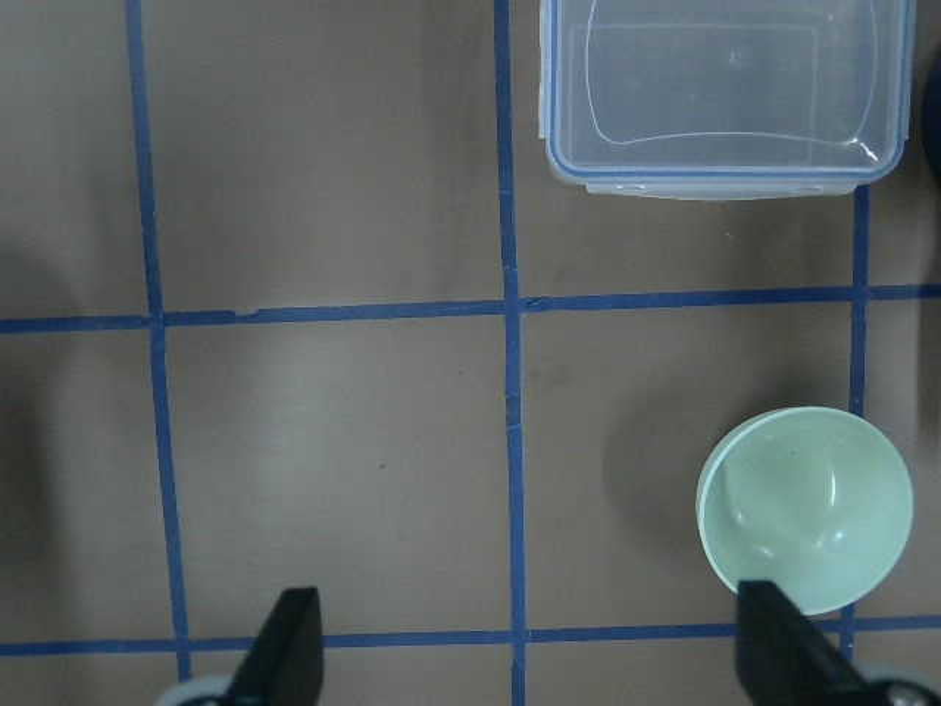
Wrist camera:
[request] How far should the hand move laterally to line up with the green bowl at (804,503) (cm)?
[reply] Probably 21.6 cm right.
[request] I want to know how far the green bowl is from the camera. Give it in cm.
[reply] Estimated at 47.5 cm.
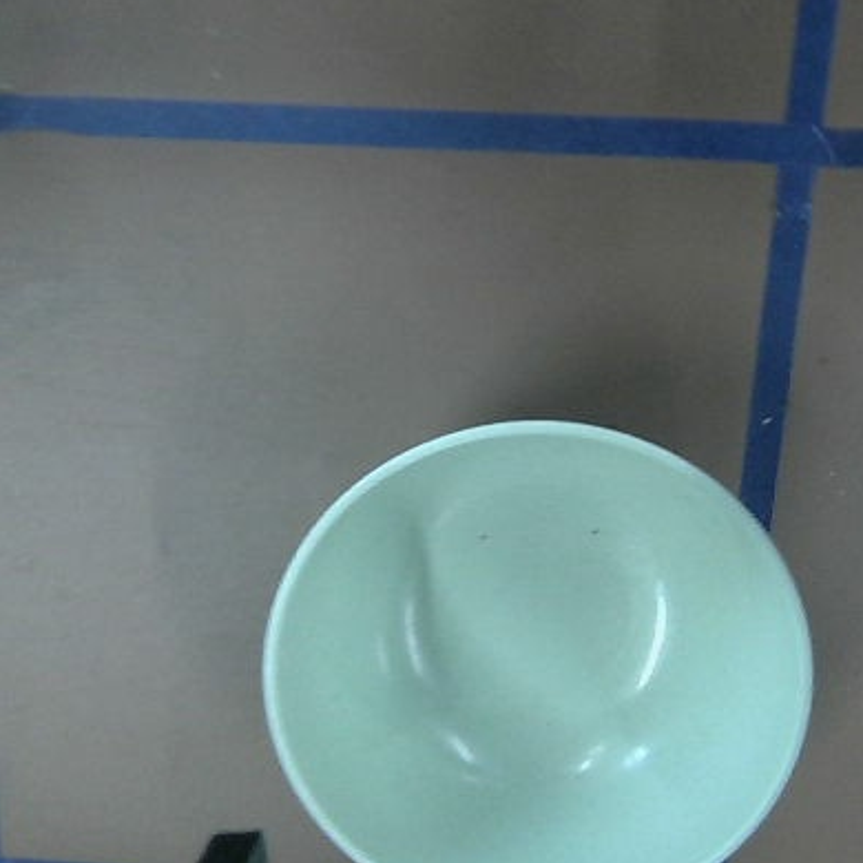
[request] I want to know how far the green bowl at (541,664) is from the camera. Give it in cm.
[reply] Estimated at 30.7 cm.
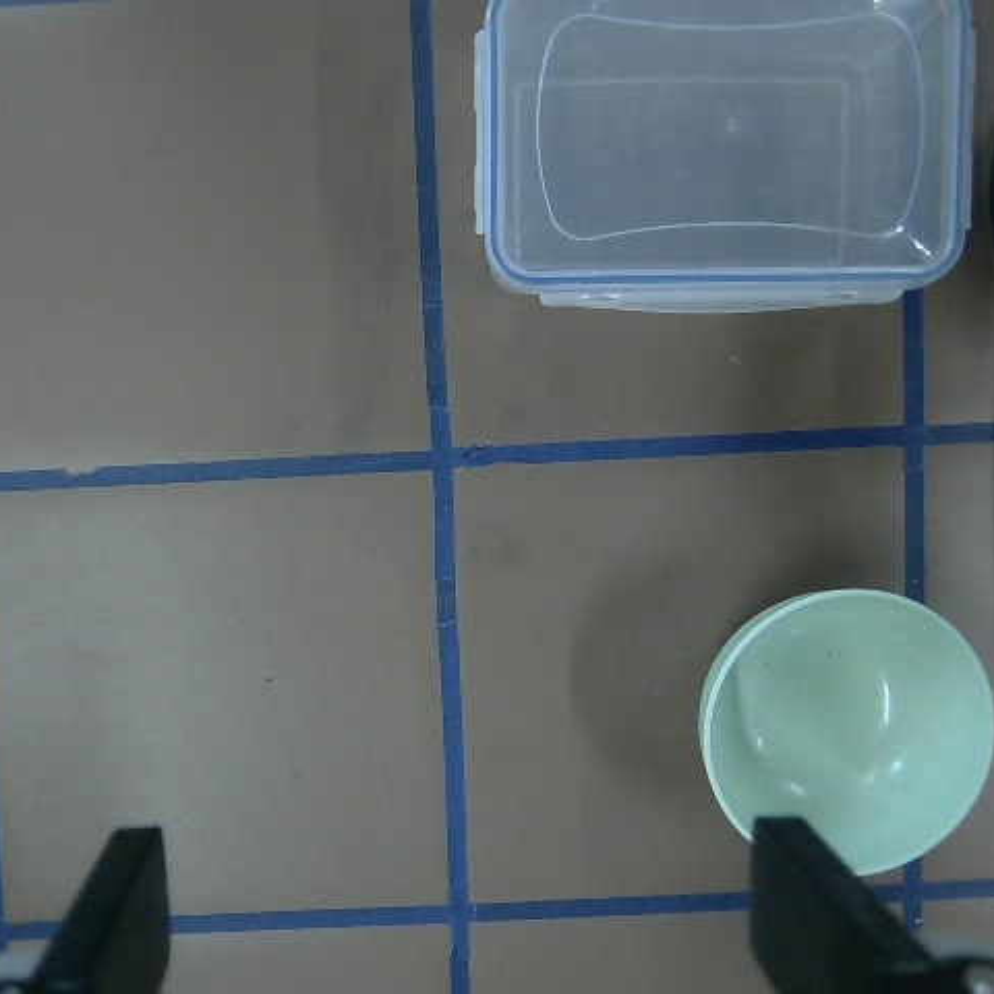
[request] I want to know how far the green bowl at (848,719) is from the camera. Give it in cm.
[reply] Estimated at 48.7 cm.
